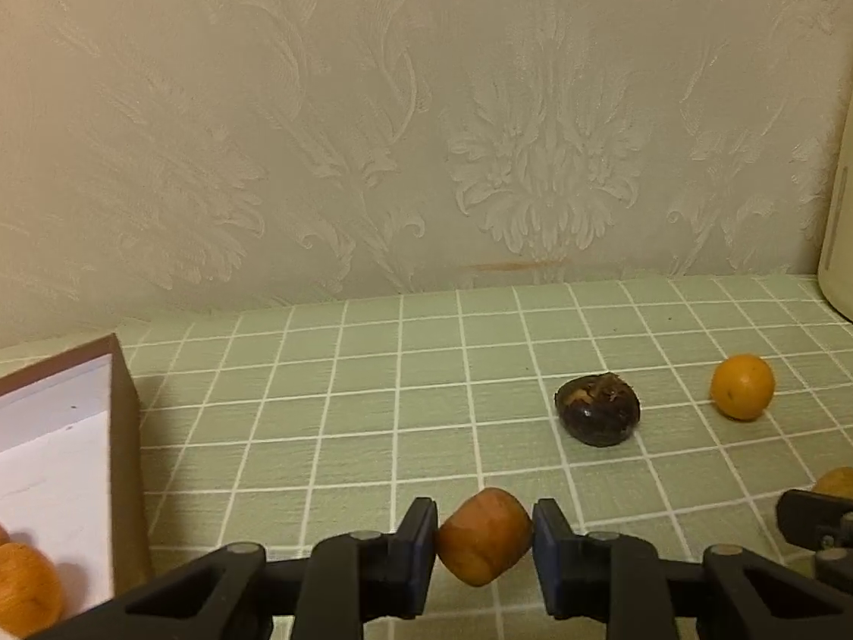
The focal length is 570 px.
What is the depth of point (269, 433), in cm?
27.1
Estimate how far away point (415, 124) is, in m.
0.35
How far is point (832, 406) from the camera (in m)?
0.27
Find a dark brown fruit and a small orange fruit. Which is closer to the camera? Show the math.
Dark brown fruit: at (597, 410), depth ≈ 24.8 cm
Small orange fruit: at (484, 547), depth ≈ 14.0 cm
Compare the depths: 14.0 < 24.8
Closer: small orange fruit
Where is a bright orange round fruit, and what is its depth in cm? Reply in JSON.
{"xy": [741, 387], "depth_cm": 25.4}
